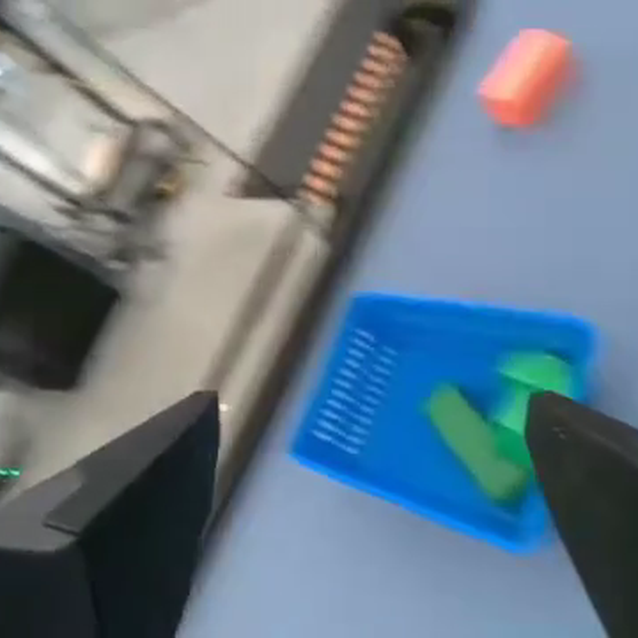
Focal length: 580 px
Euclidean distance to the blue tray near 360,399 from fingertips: 26.7 cm.
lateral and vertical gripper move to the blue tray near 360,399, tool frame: Right 1.4 cm, down 11.8 cm.
